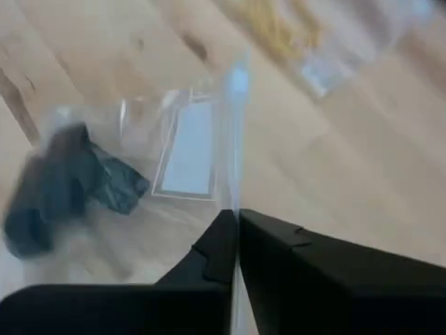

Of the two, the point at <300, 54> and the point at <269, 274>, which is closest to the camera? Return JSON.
{"value": "point at <269, 274>"}
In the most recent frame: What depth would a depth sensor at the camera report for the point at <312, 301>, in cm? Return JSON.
{"value_cm": 4.1}
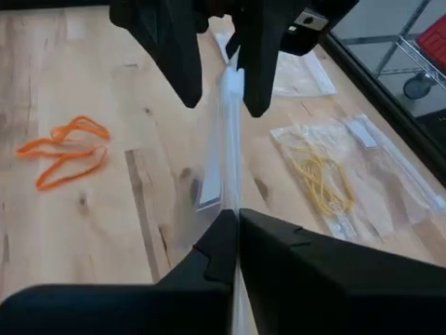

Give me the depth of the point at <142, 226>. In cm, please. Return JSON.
{"value_cm": 28.6}
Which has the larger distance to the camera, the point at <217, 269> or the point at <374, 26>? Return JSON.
{"value": "point at <374, 26>"}
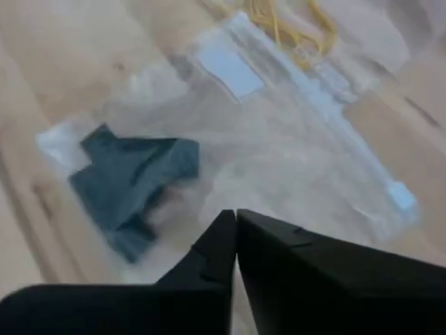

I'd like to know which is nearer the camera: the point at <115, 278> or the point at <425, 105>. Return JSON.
{"value": "point at <115, 278>"}
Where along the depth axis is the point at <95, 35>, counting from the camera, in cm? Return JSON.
{"value_cm": 21.1}
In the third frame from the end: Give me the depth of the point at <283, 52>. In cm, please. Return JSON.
{"value_cm": 23.8}
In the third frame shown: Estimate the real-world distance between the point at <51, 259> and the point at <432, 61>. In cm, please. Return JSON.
{"value_cm": 25.4}
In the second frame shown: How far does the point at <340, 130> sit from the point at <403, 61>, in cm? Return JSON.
{"value_cm": 129.2}
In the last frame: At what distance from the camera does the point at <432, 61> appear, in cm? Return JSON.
{"value_cm": 19.3}
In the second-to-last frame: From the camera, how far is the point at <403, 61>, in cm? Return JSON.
{"value_cm": 142.2}
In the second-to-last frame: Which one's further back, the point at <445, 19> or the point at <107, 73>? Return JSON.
{"value": "point at <445, 19>"}
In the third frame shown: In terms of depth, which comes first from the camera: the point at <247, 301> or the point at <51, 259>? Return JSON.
{"value": "point at <247, 301>"}
